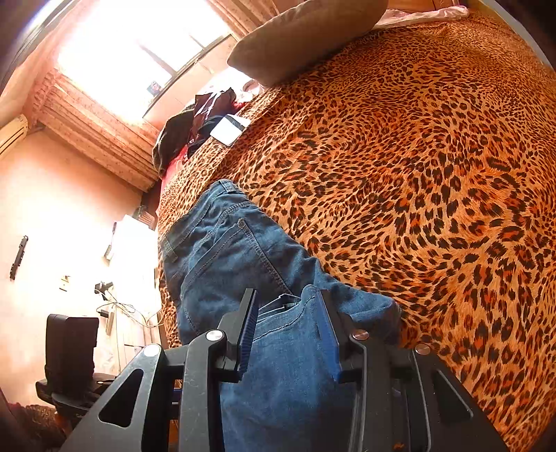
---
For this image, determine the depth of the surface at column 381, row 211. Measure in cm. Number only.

21

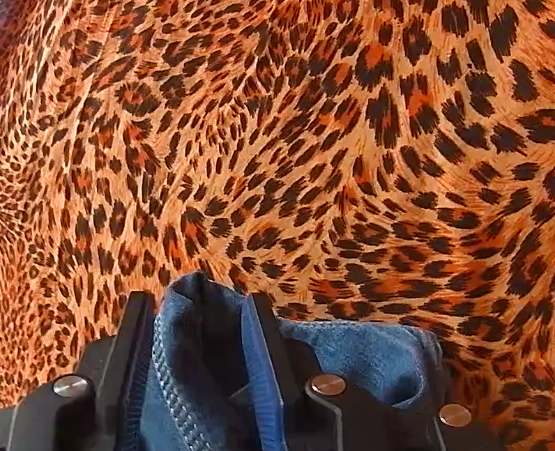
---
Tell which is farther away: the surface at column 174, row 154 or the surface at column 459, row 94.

surface at column 174, row 154

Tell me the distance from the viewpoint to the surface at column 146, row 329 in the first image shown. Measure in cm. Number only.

119

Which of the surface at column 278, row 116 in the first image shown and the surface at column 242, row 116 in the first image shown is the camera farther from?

surface at column 242, row 116 in the first image shown

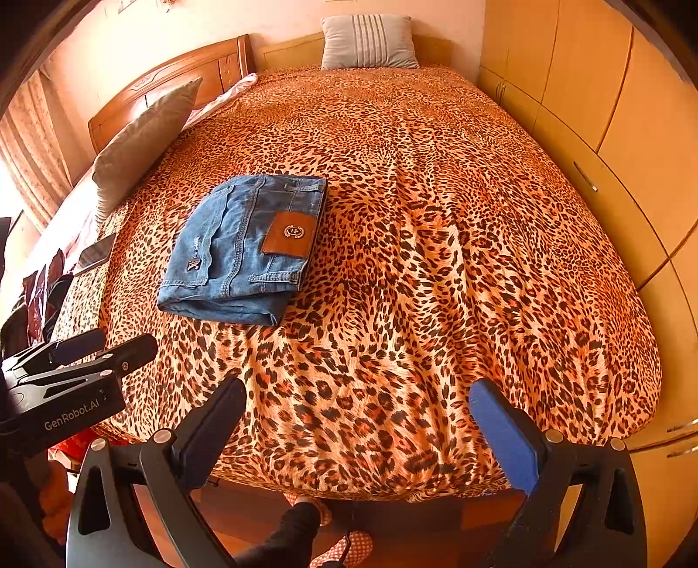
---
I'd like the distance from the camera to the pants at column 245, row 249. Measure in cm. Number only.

29

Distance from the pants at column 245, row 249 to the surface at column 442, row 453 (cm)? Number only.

30

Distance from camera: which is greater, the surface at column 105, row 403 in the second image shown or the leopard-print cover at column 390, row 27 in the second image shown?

leopard-print cover at column 390, row 27 in the second image shown

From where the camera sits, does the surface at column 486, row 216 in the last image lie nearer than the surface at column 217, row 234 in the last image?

No.

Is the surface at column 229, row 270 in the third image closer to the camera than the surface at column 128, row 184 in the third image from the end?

Yes.

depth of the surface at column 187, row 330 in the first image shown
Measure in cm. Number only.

25

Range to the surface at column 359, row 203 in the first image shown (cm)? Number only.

23

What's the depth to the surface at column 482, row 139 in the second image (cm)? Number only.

14

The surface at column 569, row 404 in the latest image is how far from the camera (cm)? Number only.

21

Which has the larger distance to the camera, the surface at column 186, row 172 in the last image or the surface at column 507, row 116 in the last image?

surface at column 507, row 116 in the last image

